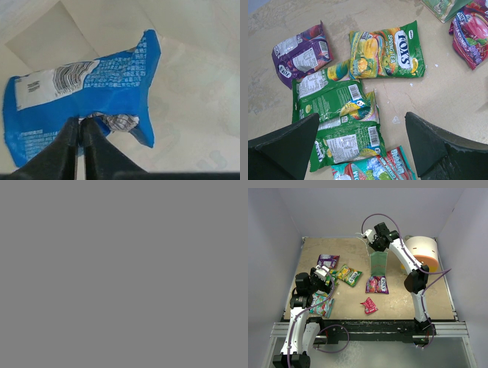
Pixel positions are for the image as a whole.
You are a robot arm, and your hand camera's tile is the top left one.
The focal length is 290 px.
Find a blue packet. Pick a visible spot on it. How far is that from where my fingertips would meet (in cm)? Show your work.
Where the fingertips would meet: at (80, 121), depth ≈ 15.0 cm
Blue packet: at (85, 88), depth ≈ 14.5 cm
Ahead = object depth - fingertip depth = 14.5 - 15.0 = -0.5 cm
Right of the fingertips ≈ 0.3 cm
Down from the fingertips ≈ -1.7 cm
Straight-line distance = sqrt(ahead^2 + right^2 + down^2) = sqrt((-0.5)^2 + 0.3^2 + (-1.7)^2) = 1.8 cm
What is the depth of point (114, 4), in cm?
29.8
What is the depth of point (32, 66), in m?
0.303
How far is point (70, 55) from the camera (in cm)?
30.9
